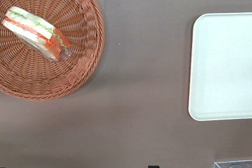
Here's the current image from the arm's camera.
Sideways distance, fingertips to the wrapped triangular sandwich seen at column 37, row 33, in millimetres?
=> 91 to the left
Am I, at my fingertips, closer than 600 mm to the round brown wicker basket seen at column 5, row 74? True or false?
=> true
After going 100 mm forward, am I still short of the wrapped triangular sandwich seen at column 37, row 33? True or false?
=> true
